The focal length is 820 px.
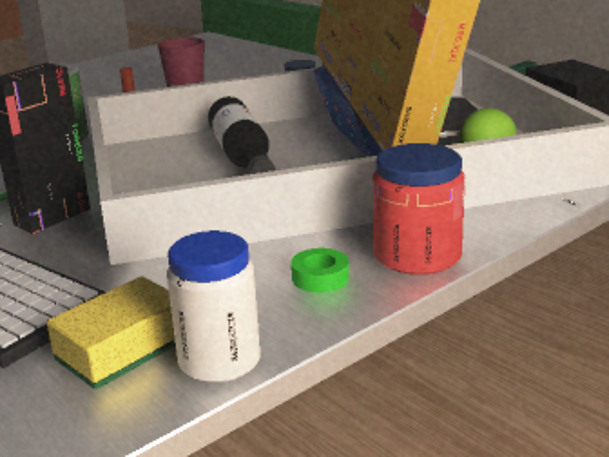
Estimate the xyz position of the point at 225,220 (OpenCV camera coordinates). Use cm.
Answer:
(-8.6, -0.9, 88.4)

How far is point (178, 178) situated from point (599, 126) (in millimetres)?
516

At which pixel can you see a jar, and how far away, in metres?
(212, 305), 0.638 metres

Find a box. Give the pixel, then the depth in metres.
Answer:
(38, 145), 0.920 metres

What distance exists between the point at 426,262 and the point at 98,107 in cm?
59.7

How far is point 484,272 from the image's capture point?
2.763ft

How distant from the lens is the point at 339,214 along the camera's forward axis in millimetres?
920

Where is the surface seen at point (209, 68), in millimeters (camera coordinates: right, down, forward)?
(-187, -314, 1587)

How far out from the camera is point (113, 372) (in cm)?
68.0

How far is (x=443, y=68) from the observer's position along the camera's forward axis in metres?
0.893

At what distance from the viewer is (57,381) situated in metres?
0.684

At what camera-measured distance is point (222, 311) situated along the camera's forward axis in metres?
0.642

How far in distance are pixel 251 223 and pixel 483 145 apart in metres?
0.274

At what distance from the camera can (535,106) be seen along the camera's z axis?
1.125 meters

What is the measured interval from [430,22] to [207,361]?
0.426 meters

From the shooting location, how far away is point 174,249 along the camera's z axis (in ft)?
2.147
